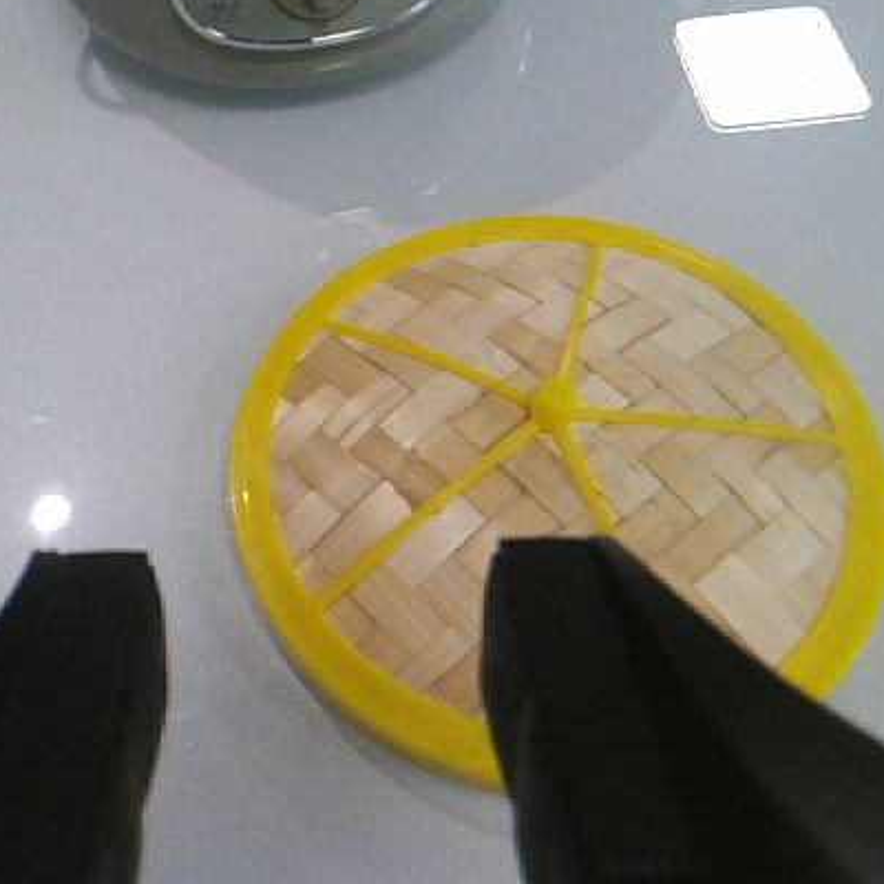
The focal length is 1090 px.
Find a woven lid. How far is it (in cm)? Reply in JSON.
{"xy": [504, 376], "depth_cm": 37.5}
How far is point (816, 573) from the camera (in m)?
0.341
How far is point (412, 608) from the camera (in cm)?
33.9
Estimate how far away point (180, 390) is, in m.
0.431
